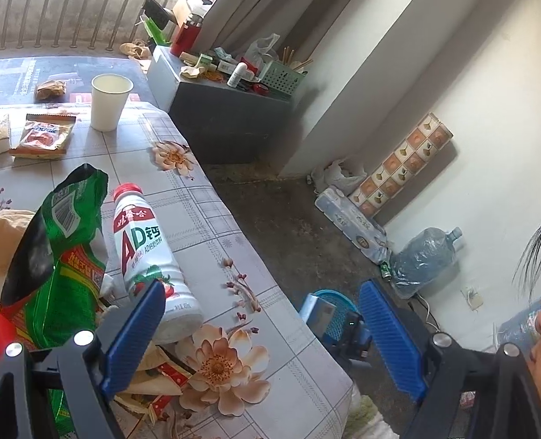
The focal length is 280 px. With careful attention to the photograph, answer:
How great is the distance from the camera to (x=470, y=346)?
116.6cm

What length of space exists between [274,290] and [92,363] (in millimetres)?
336

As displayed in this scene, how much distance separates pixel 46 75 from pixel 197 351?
2.406 ft

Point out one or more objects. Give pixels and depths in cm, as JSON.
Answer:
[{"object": "floral-clothed table", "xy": [260, 268], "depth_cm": 40.0}, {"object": "crumpled green snack bag", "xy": [68, 260], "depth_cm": 18.9}, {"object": "red cap", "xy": [127, 190], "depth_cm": 30.7}, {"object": "white paper cup", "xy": [109, 101], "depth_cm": 35.2}]

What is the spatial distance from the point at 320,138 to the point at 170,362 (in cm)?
132.6

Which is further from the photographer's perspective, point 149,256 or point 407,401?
point 407,401

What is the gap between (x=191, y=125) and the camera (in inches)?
38.72

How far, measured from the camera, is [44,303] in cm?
15.0

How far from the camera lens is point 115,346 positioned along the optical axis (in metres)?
0.067

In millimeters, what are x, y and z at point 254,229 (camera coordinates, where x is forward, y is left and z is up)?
(1146, 66, -43)

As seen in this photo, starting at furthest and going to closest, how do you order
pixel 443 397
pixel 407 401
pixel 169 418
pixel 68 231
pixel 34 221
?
pixel 407 401 > pixel 169 418 > pixel 68 231 > pixel 34 221 > pixel 443 397

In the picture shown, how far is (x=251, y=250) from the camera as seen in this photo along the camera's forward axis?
41.8 cm

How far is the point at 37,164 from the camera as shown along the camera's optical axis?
28.6cm

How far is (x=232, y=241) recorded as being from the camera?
1.319 ft

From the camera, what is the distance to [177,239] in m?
0.354

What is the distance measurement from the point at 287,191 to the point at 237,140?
0.403 m

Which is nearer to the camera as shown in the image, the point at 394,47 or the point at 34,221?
the point at 34,221

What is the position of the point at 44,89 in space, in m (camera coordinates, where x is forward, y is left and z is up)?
(0.401, 0.498, 0.286)
